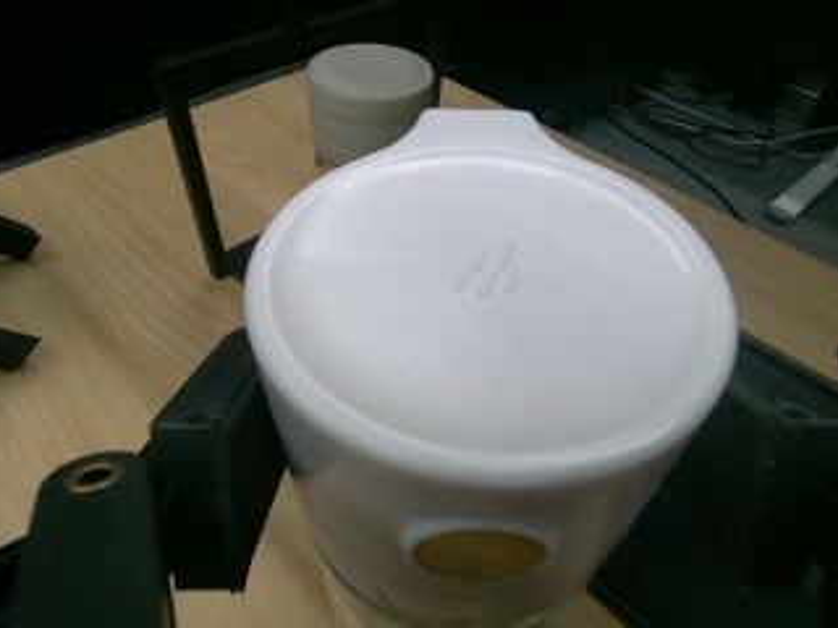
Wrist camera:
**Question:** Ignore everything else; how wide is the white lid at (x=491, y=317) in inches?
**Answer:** 2.3 in

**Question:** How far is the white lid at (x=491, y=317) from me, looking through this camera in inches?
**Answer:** 2.7 in

